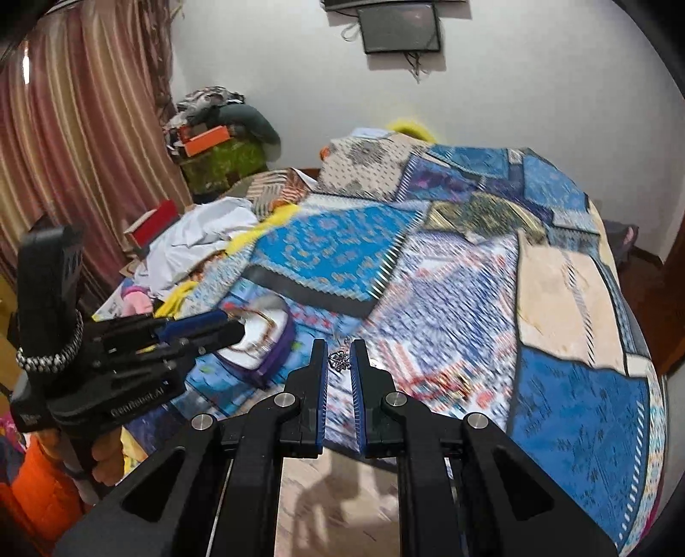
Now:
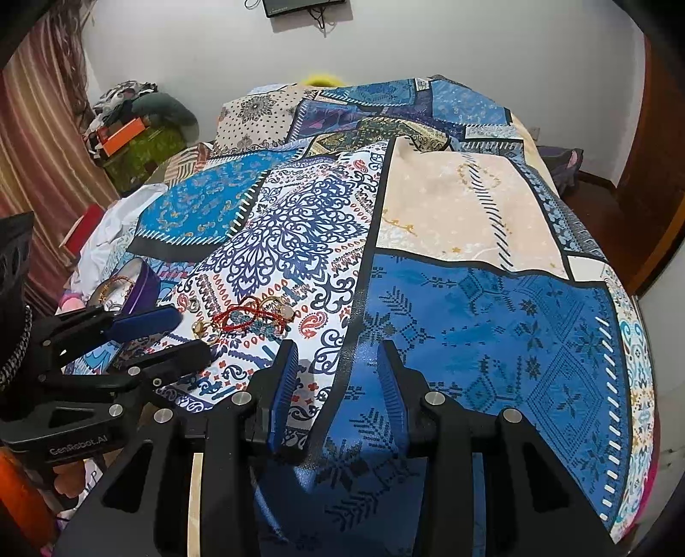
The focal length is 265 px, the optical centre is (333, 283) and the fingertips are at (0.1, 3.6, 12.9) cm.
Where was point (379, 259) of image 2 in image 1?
[524, 352]
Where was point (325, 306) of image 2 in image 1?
[493, 386]
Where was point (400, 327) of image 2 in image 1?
[538, 404]
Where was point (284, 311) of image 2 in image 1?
[465, 387]
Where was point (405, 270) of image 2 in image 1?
[538, 362]
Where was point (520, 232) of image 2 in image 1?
[600, 334]
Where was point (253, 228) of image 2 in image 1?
[427, 306]
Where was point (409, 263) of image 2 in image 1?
[540, 357]
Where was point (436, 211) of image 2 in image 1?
[551, 311]
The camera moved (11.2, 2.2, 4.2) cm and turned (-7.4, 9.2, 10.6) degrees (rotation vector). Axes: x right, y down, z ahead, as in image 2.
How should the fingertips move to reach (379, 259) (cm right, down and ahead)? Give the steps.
In image 1: (524, 352)
Lens distortion: too large to triangulate
Depth by eye ≈ 16.6 cm
Right of the camera = (x − centre x) × depth / focal length = (379 − 333) × 16.6 / 265 = 2.9 cm
Down from the camera = (y − centre y) × depth / focal length = (259 − 283) × 16.6 / 265 = -1.5 cm
From the fingertips = (right, down, depth) − fingertips = (2.9, -1.5, 16.6) − (0.1, 3.6, 12.9) = (2.8, -5.1, 3.7) cm
Between the fingers? no
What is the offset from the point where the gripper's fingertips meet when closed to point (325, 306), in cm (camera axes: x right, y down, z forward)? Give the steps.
In image 1: (493, 386)
Lens distortion: too large to triangulate
Depth by eye ≈ 15.2 cm
Right of the camera = (x − centre x) × depth / focal length = (325 − 333) × 15.2 / 265 = -0.5 cm
Down from the camera = (y − centre y) × depth / focal length = (306 − 283) × 15.2 / 265 = 1.3 cm
From the fingertips = (right, down, depth) − fingertips = (-0.5, 1.3, 15.2) − (0.1, 3.6, 12.9) = (-0.6, -2.3, 2.3) cm
Between the fingers? no
